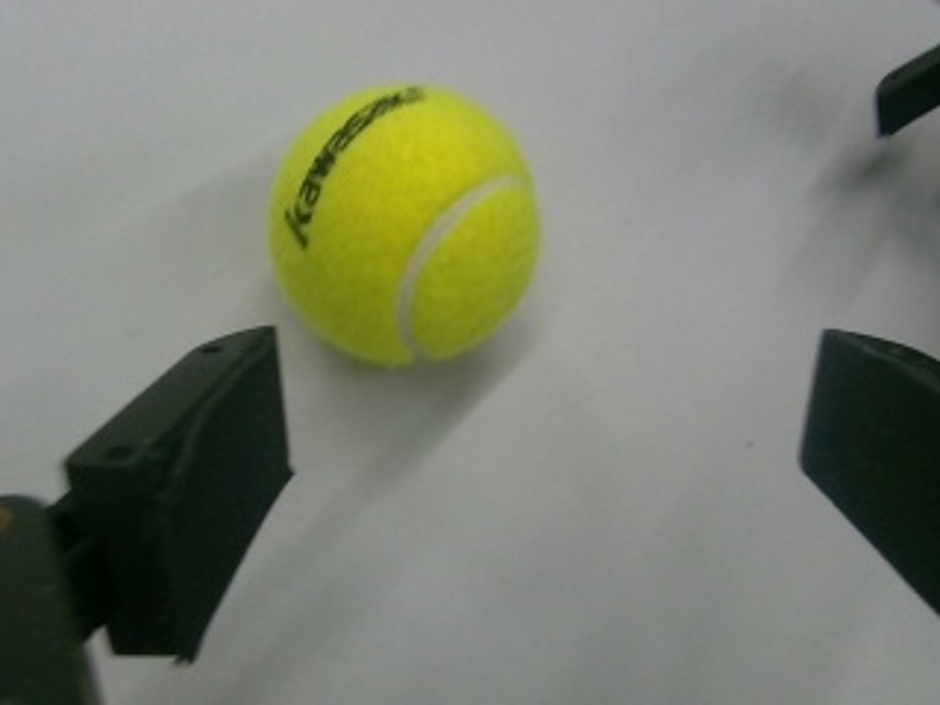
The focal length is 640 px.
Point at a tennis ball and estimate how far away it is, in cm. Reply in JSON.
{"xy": [403, 227], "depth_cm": 12.8}
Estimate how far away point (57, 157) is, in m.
0.18
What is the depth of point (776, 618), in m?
0.18
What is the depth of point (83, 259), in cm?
16.7
